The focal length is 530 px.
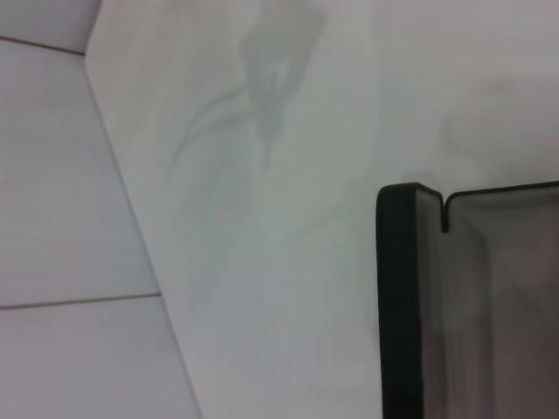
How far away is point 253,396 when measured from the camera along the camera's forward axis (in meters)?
0.39

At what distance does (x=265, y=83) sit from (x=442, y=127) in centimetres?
15.7

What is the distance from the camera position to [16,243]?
1.534 ft

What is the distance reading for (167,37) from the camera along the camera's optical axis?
51.5 centimetres

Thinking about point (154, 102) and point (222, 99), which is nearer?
point (222, 99)

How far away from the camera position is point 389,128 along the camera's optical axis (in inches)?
11.84

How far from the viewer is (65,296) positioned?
457 millimetres

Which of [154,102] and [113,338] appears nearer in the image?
[113,338]

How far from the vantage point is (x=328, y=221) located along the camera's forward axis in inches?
13.27

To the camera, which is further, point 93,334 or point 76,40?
point 76,40

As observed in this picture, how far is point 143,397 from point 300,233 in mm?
197

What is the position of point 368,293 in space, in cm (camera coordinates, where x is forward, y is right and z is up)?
(31.1, 5.5, -4.8)

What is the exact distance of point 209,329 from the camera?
0.44m

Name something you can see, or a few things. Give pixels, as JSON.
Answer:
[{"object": "case", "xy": [397, 305]}]

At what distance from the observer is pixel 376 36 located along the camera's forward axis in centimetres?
31.0

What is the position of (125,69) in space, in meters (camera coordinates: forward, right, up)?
(0.590, -0.163, 0.158)

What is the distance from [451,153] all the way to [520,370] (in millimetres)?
107

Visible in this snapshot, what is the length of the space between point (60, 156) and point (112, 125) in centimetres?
7.5
